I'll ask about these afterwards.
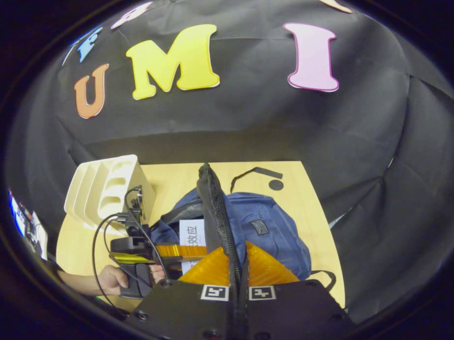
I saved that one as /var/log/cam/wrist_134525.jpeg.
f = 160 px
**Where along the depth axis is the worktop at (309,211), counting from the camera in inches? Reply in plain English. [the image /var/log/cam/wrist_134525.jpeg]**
The worktop at (309,211) sits about 18.8 inches away.

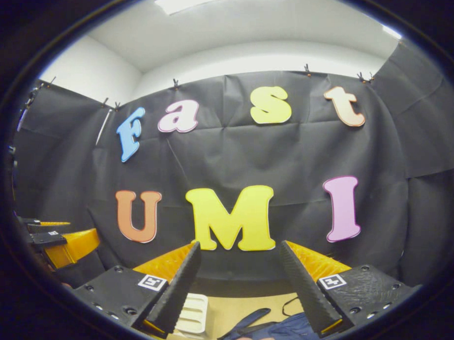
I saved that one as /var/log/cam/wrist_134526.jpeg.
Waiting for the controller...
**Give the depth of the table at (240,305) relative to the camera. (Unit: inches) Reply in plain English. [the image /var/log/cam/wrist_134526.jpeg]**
About 19.5 inches from the camera.

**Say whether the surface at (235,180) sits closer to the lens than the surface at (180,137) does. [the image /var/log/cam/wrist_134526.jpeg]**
Yep.

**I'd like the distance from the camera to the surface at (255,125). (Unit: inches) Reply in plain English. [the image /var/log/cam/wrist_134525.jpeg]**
Roughly 22.6 inches from the viewpoint.

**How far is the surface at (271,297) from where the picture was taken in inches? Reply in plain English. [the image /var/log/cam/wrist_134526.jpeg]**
Depth: 19.2 inches.

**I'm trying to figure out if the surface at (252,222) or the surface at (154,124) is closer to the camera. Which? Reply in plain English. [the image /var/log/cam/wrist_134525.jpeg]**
Should be the surface at (252,222).

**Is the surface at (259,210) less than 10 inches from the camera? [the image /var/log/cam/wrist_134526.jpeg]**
Nope.

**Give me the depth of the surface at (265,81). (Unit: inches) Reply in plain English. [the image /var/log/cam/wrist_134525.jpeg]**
Depth: 17.8 inches.

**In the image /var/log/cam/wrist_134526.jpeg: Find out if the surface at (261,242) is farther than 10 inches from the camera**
Yep.

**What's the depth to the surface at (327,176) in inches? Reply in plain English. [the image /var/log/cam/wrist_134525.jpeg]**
It's 25.6 inches away.

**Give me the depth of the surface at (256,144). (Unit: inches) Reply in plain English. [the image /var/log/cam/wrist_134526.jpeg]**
That's 26.1 inches.

